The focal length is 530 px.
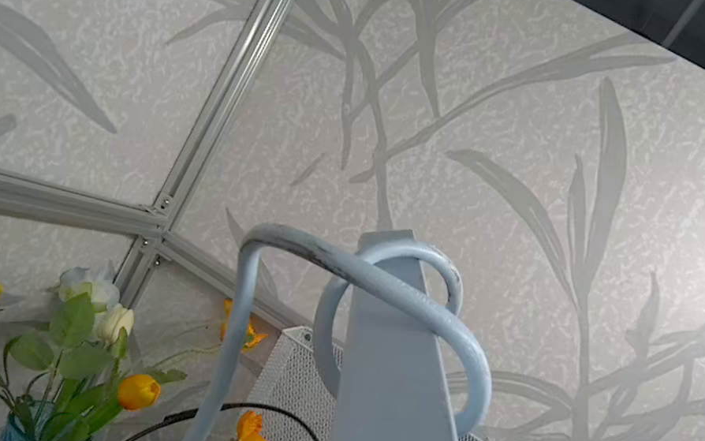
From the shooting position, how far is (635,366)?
26.97 inches

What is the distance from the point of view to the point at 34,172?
63.0 cm

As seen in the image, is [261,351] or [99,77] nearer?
[99,77]

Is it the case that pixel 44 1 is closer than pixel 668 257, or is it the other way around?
pixel 44 1

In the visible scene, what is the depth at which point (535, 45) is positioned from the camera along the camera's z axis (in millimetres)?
773

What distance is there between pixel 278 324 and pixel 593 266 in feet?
1.504

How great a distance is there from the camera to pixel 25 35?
21.99 inches

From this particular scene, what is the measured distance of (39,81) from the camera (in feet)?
1.944

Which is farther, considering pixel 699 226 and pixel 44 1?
pixel 699 226

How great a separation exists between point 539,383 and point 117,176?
0.635 metres

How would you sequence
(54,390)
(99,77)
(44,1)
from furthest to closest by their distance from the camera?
(99,77) → (54,390) → (44,1)

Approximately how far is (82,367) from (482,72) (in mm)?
636

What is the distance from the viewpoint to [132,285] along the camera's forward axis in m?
0.829

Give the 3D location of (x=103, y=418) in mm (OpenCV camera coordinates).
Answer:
(-258, 197, 562)

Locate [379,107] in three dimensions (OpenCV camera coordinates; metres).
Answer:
(0.045, -0.153, 0.814)

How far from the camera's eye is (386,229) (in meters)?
0.788

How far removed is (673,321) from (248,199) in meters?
0.638

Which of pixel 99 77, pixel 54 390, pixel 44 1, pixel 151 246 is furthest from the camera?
pixel 151 246

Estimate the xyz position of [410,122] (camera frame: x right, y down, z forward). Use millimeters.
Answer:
(90, -131, 801)

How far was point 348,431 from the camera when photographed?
0.104 meters

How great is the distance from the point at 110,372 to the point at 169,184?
295 millimetres

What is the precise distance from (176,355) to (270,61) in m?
0.444

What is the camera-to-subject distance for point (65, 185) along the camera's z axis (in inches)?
26.64
